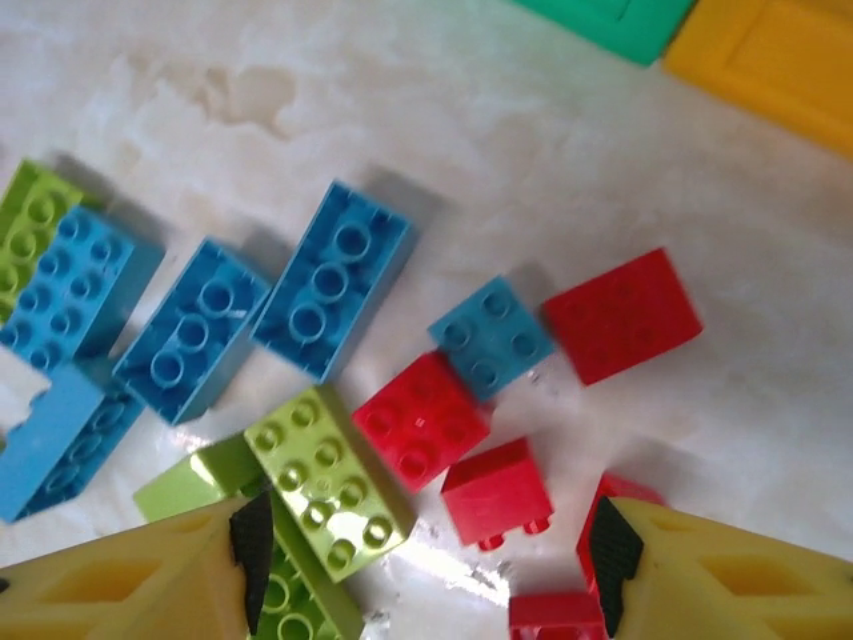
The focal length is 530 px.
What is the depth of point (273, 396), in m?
0.208
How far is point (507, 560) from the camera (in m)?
0.195
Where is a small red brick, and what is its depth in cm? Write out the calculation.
Position in the image: (495, 490)
Edge pixels: (449, 515), (541, 478)
Apparent span = √((541 − 449)² + (515 − 478)²) = 99 px
Real span ≈ 3.1 cm
Distance from the camera = focal length × real span ÷ apparent span = 530 × 3.1 ÷ 99 = 16.6 cm
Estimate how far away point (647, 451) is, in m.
0.188
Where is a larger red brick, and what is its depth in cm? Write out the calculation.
Position in the image: (423, 418)
Edge pixels: (381, 455), (466, 386)
Apparent span = √((466 − 381)² + (455 − 386)²) = 109 px
Real span ≈ 3.4 cm
Distance from the camera = focal length × real span ÷ apparent span = 530 × 3.4 ÷ 109 = 16.5 cm
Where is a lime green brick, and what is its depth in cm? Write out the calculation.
Position in the image: (324, 483)
Edge pixels: (286, 404), (379, 555)
Apparent span = √((379 − 286)² + (555 − 404)²) = 177 px
Real span ≈ 6.2 cm
Distance from the camera = focal length × real span ÷ apparent span = 530 × 6.2 ÷ 177 = 18.6 cm
